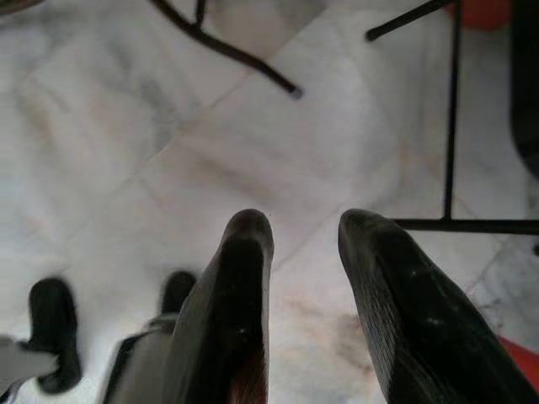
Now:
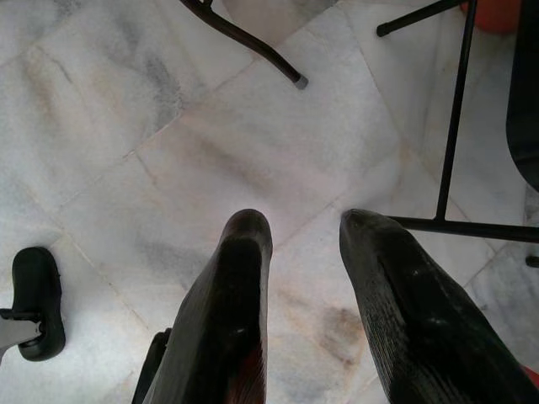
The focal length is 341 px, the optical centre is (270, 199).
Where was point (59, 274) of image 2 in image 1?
[74, 306]
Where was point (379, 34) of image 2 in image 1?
[368, 40]
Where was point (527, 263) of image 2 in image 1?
[536, 254]
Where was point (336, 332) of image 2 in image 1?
[352, 339]
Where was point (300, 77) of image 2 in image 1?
[294, 87]
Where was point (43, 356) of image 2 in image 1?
[61, 389]
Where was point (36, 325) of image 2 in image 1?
[54, 358]
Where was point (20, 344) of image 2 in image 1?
[38, 378]
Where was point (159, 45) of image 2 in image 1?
[153, 68]
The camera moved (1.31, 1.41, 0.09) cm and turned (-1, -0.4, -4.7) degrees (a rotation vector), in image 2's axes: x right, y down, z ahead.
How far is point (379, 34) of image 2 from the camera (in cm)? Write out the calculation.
Match in image 1: (368, 40)
Lens distortion: small
Corrected for the turn = (368, 40) rotated by (1, 0.4, 4.7) degrees = (384, 41)
Shift in y = 41 - 34 = 7 px, too small to triangulate
Estimated depth ~ 73.0 cm
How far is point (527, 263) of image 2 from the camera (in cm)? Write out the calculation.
Match in image 1: (536, 254)
Lens distortion: small
Corrected for the turn = (536, 254) rotated by (1, 0.4, 4.7) degrees = (534, 270)
Shift in x = 534 - 527 = 7 px, too small to triangulate
Estimated depth ~ 74.3 cm
